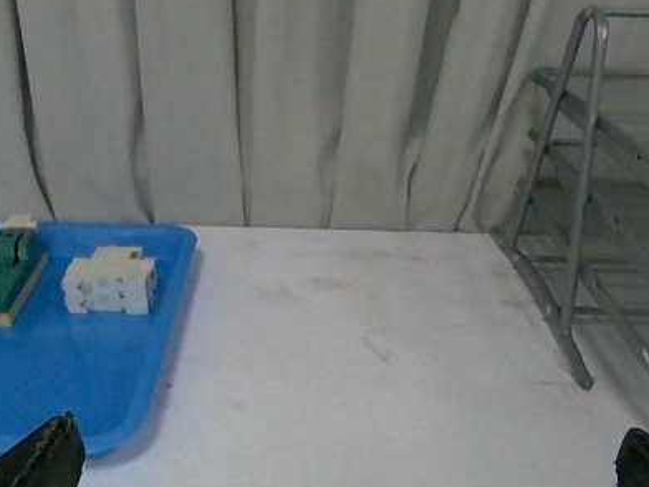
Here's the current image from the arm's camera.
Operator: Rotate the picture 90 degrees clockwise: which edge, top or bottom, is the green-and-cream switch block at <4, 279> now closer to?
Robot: top
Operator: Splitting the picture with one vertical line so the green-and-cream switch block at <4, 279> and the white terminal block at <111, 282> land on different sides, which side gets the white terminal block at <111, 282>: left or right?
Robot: right
